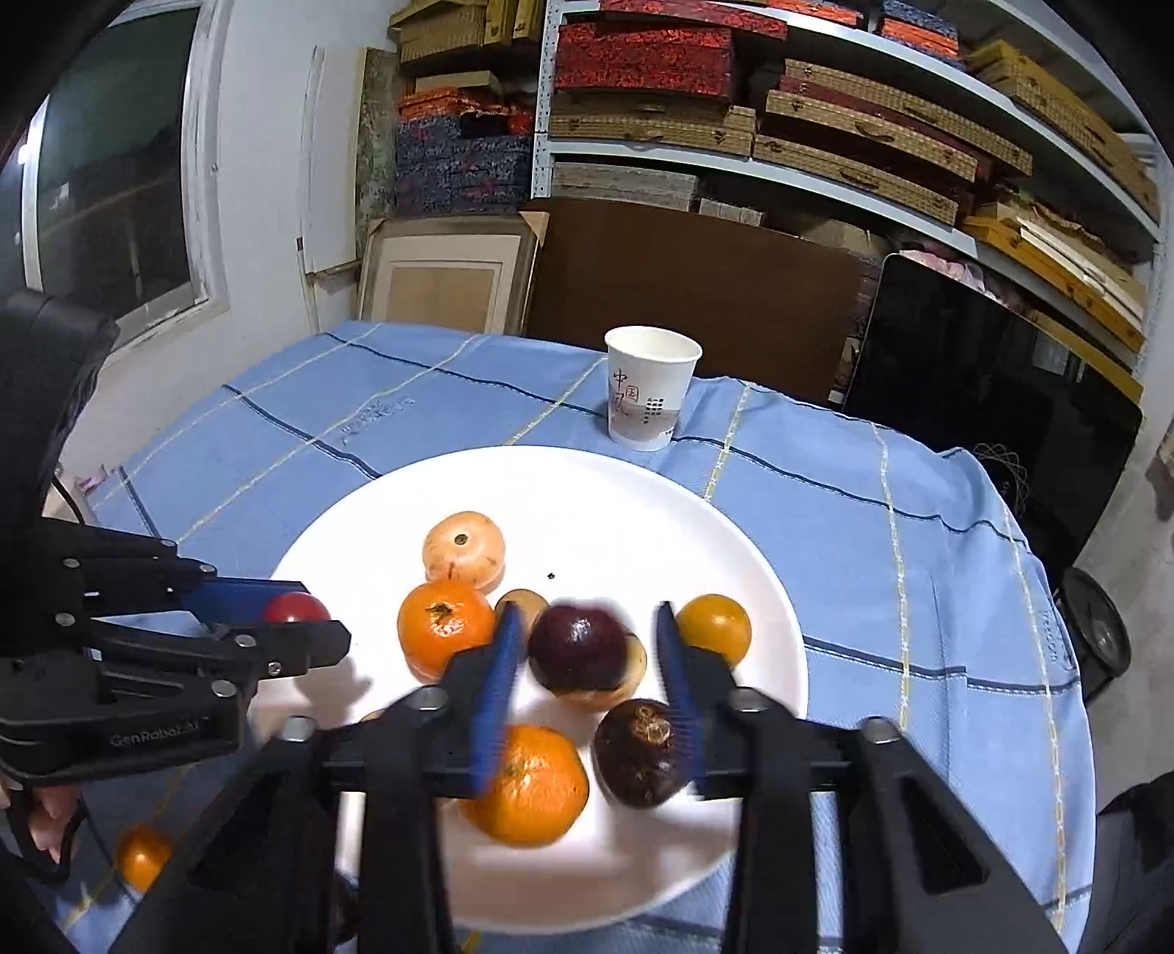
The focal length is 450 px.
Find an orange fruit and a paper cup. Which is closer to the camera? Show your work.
Orange fruit: pixel (536, 796), depth ≈ 12.0 cm
Paper cup: pixel (650, 362), depth ≈ 29.7 cm
Depths: 12.0 < 29.7
Closer: orange fruit
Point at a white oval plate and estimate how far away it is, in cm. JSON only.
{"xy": [588, 525], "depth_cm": 26.4}
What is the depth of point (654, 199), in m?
0.97
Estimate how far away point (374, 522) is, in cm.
23.3
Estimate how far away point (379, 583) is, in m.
0.22
